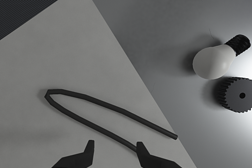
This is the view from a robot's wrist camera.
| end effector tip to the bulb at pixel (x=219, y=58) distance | 121 mm. |
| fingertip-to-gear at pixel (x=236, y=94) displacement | 124 mm right, 41 mm up, 32 mm forward. |
